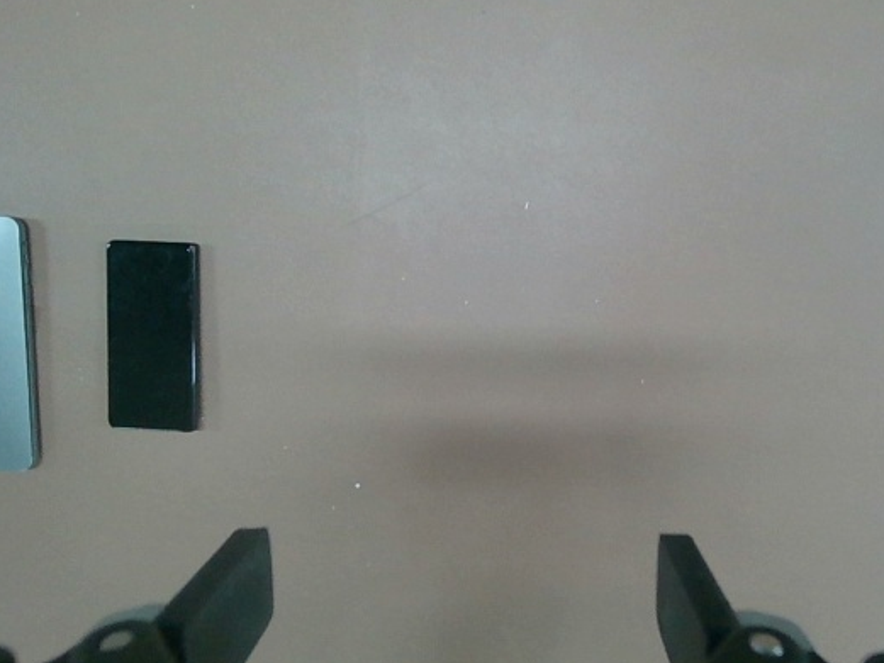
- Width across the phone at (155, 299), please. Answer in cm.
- 7.6 cm
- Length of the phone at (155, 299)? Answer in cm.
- 15.3 cm
